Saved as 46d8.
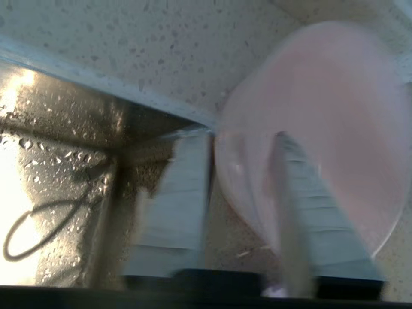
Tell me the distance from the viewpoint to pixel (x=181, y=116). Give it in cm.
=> around 15.8 cm
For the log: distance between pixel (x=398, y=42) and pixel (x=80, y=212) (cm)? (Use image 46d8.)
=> around 35.3 cm
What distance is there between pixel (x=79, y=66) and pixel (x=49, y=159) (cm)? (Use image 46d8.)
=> around 22.3 cm
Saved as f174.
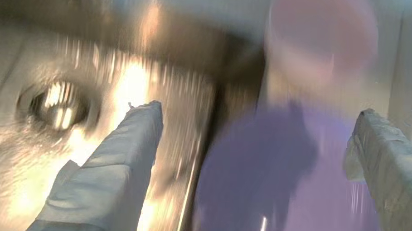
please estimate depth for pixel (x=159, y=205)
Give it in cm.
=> around 49.0 cm
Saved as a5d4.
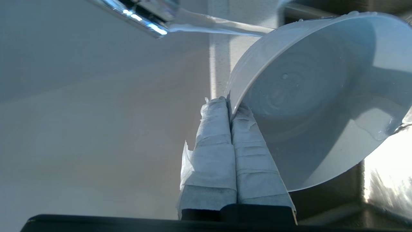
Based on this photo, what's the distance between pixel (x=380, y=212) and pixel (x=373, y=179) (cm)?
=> around 6.9 cm
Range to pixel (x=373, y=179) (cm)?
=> around 42.4 cm
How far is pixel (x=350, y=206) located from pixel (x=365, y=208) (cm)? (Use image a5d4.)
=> around 2.7 cm
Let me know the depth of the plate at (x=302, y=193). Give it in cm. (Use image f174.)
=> around 29.7 cm
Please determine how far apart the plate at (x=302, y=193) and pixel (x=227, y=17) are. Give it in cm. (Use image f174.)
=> around 20.7 cm
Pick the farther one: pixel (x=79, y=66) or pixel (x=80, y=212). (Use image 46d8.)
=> pixel (x=80, y=212)
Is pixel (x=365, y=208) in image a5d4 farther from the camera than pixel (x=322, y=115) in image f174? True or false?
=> true
